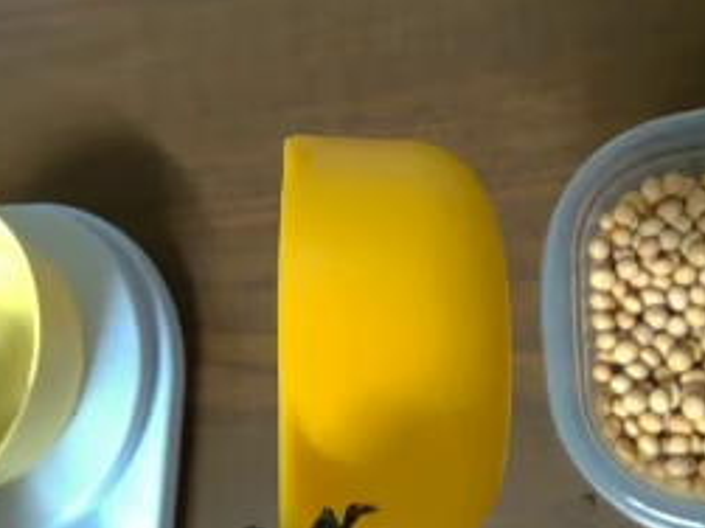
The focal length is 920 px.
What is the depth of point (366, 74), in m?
0.376
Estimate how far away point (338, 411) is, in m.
0.106
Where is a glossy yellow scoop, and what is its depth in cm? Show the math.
Pixel: (394, 268)
Edge pixels: (279, 360), (509, 360)
Span in pixels = 509 - 279 = 230 px
True span ≈ 2.9 cm
Depth = focal length · true span / span in pixels = 920 · 2.9 / 230 = 11.6 cm
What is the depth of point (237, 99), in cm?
39.7
